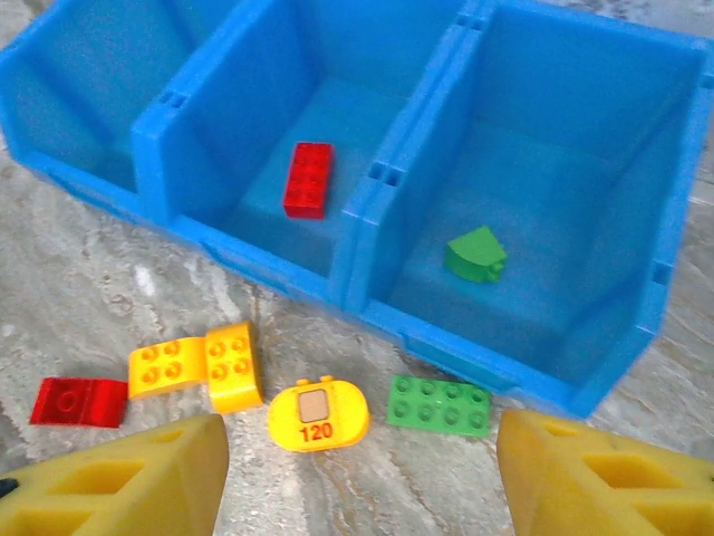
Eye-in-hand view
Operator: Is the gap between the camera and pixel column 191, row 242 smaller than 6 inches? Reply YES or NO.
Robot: NO.
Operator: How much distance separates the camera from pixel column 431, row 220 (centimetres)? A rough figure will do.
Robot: 35 centimetres.
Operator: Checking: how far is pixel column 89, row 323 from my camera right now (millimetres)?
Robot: 344 millimetres.
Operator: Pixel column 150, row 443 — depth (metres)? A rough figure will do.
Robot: 0.08 metres.
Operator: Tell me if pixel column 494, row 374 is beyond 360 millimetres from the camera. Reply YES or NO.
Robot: NO.
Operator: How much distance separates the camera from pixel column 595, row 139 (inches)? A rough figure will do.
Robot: 14 inches.
